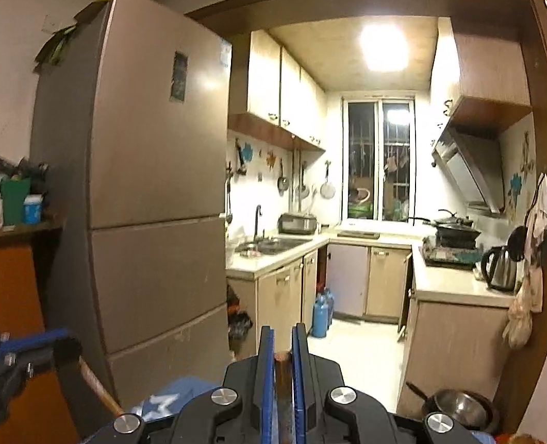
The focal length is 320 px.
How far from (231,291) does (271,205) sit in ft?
4.84

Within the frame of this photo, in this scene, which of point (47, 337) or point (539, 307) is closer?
point (47, 337)

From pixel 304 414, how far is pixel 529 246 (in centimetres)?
128.3

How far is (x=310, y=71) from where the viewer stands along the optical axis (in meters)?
2.69

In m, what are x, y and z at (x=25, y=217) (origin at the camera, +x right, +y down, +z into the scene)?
(-0.715, -0.031, 0.709)

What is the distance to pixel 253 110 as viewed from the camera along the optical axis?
1.81 metres

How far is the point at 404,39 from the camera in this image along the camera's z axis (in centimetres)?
183.5

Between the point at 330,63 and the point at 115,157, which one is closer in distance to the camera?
the point at 115,157

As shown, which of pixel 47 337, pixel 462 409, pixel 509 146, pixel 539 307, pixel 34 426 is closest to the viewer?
pixel 47 337

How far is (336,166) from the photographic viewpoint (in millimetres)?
3287

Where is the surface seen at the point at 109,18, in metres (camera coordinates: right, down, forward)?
(-0.447, -0.567, 0.650)

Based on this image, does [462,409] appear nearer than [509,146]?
Yes

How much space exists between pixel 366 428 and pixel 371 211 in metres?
3.41

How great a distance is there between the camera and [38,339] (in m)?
0.14

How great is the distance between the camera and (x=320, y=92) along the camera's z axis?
9.862 feet

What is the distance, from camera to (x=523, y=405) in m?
0.83

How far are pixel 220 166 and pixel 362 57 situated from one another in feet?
6.06

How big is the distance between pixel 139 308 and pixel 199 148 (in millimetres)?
549

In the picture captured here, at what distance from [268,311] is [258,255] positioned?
1.317 ft

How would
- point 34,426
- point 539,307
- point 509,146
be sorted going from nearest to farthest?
point 34,426 → point 539,307 → point 509,146

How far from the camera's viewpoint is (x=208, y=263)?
3.633 ft

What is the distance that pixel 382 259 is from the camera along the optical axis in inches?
105.92

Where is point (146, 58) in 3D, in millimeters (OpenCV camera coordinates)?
(-367, -479, 781)
